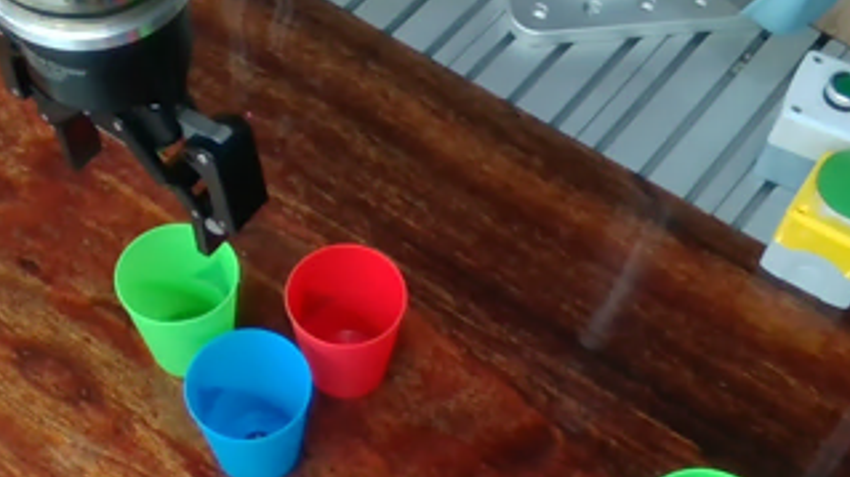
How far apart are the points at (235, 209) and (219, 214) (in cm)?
1.0
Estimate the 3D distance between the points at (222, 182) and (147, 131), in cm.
4.3
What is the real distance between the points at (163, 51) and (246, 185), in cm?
8.4
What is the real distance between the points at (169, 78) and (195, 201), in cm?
7.0
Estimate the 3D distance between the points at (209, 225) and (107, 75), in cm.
11.2
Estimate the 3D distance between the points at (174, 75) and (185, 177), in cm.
5.9
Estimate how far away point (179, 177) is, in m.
0.579
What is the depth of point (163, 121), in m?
0.549
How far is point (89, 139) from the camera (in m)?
0.653
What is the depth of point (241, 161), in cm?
56.1
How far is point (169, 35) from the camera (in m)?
0.519
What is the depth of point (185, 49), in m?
0.537
